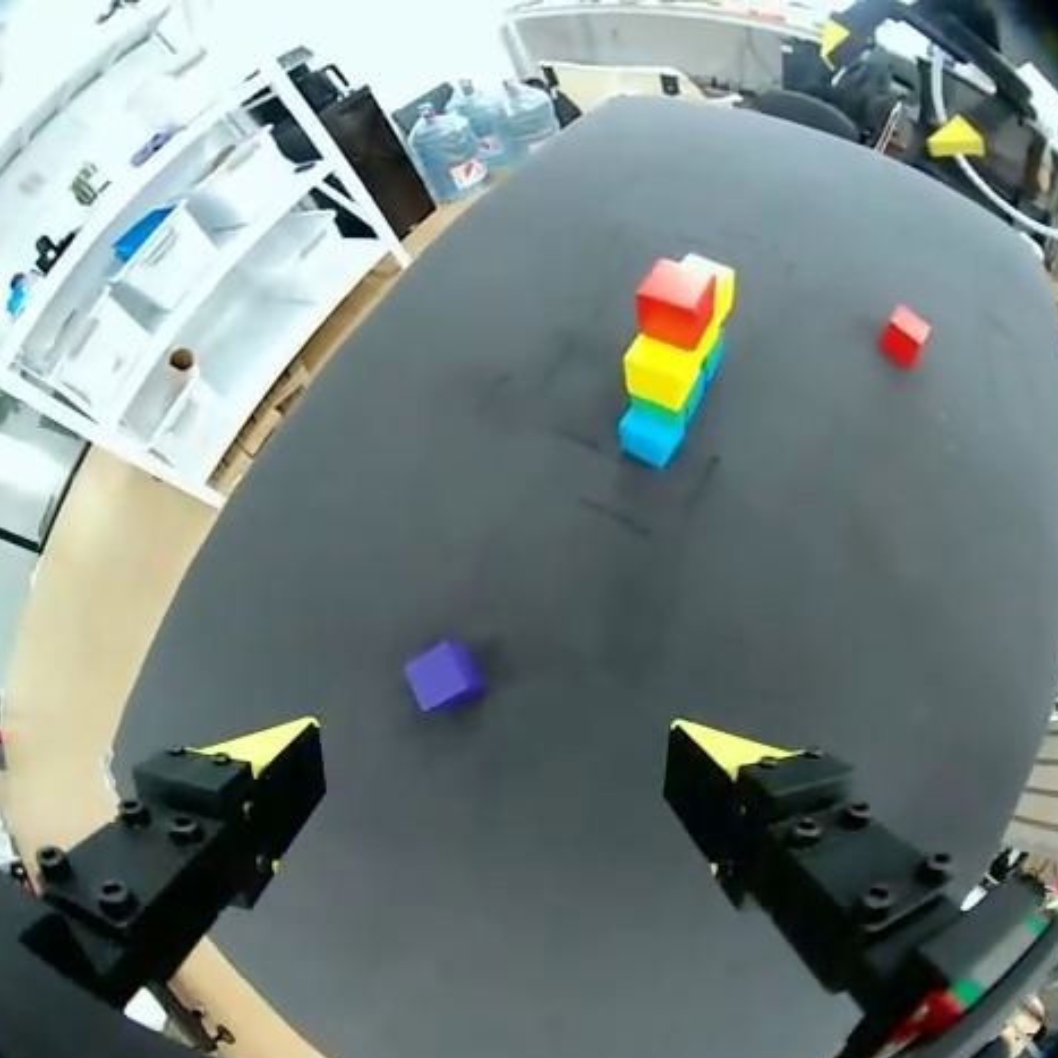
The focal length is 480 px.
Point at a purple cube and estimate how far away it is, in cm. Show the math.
Position in the image: (442, 673)
Edges: (434, 646), (456, 706)
Size in pixels = sqrt((456 - 434)^2 + (706 - 646)^2) = 64 px
Actual size: about 3.5 cm
Depth = focal length * actual size / size in pixels = 480 * 3.5 / 64 = 26.2 cm
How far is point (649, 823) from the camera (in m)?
0.22
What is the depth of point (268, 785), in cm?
7.7
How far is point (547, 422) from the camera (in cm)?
31.7
